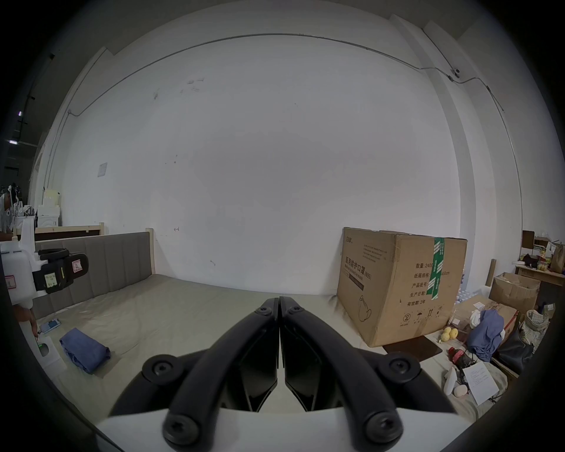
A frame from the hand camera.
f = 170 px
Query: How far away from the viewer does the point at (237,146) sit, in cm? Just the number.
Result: 111.5
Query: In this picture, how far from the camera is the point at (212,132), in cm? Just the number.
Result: 111.3
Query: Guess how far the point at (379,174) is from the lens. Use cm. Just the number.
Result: 110.3
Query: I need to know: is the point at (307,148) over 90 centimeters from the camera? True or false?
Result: true
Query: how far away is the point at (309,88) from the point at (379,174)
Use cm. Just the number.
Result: 92.3
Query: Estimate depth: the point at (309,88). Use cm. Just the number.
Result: 109.0
